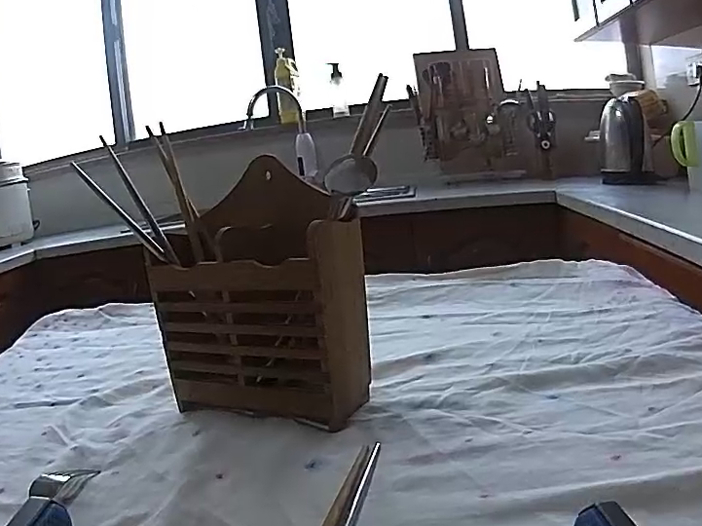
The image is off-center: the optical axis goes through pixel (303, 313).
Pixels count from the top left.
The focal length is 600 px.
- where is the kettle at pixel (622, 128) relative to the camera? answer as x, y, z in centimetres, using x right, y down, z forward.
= [77.1, -50.3, 132.0]
